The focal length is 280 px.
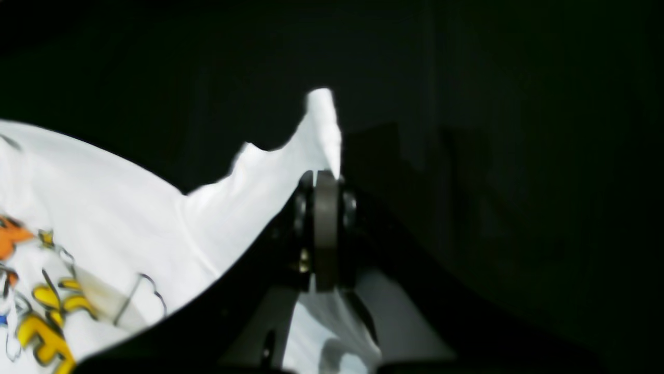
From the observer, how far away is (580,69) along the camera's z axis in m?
0.22

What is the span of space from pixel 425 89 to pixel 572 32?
126 mm

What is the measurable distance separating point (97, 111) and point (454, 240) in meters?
0.34

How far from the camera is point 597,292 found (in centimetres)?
18.4

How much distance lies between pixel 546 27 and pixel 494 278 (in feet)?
0.68

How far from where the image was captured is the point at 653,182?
19.4 centimetres

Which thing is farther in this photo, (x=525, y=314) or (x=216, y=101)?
(x=216, y=101)

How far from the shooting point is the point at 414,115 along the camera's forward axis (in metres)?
0.23

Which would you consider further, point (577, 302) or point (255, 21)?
point (255, 21)

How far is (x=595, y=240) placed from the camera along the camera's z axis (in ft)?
0.63

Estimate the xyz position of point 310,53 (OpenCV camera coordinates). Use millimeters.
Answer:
(-20, -121, 257)

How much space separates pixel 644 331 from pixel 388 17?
29.5 centimetres

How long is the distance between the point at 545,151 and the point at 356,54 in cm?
16.8

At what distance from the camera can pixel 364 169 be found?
0.22 metres

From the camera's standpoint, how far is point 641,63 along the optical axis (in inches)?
8.38

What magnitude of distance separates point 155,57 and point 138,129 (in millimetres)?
78

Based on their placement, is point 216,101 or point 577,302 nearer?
point 577,302

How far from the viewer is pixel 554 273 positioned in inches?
7.52

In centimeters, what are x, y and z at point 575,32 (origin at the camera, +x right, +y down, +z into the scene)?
(19.5, -12.5, 22.5)

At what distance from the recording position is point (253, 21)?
275mm

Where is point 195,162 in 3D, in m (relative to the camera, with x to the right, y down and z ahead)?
(-0.120, -0.021, 0.247)
